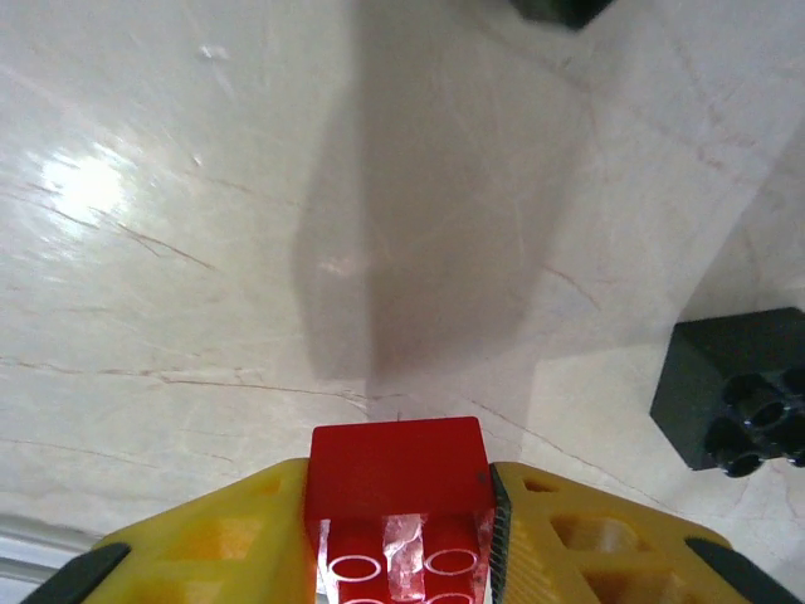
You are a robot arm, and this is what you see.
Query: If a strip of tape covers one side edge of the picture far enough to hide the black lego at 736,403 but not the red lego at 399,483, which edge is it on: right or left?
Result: right
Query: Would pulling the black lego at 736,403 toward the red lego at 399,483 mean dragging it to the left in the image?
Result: yes
